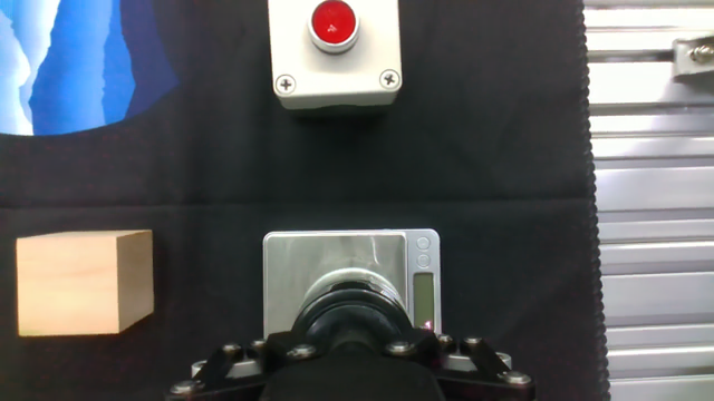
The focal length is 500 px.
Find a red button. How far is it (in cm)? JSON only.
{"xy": [336, 22], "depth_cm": 27.7}
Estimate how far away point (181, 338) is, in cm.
36.8
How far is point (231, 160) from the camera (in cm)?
37.0
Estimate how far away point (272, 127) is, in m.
0.371
